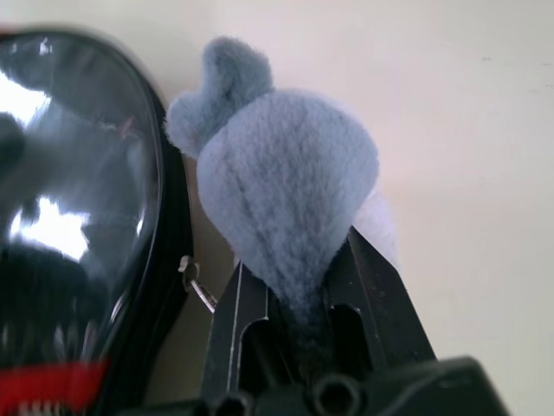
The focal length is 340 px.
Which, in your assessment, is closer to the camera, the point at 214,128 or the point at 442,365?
the point at 442,365

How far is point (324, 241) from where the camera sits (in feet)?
0.211

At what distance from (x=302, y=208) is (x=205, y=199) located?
22mm

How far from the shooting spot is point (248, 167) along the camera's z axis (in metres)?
0.067

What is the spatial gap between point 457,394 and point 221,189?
2.01 inches

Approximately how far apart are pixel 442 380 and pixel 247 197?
0.141ft

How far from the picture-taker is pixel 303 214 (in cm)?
6.3

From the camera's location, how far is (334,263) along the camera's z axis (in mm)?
68

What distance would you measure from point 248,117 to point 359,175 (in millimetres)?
26

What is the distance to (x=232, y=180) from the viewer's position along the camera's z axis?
0.067m

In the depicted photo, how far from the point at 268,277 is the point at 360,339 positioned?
0.78 inches

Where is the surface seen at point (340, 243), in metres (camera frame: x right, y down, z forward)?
(0.013, 0.007, 0.068)

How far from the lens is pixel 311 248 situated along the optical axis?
0.208 feet

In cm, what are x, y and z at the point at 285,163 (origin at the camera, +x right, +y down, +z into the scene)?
(0.2, -0.8, 6.5)

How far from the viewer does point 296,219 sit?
6.3cm

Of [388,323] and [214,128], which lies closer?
[388,323]

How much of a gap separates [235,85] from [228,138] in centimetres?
1.5

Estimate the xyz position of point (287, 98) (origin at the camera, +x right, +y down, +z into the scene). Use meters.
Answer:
(0.003, -0.023, 0.073)

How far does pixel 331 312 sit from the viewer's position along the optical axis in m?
0.062

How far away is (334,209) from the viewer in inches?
2.56
